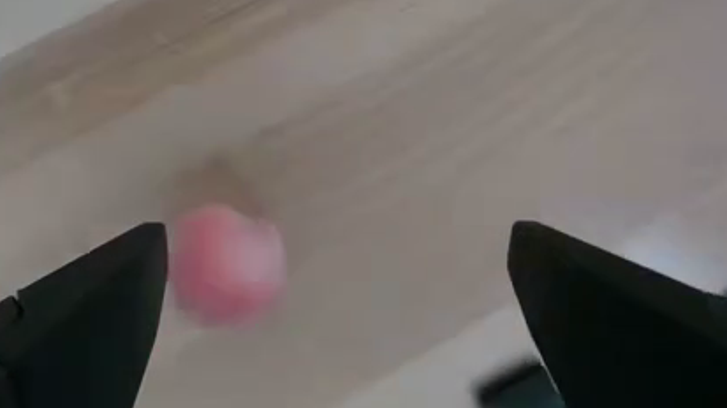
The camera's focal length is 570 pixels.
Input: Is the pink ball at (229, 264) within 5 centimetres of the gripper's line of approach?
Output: yes
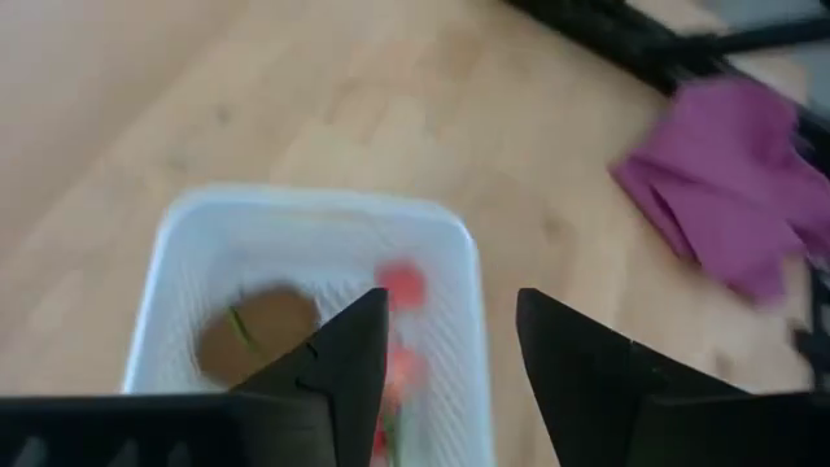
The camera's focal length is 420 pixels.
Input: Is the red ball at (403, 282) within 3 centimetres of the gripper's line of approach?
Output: no
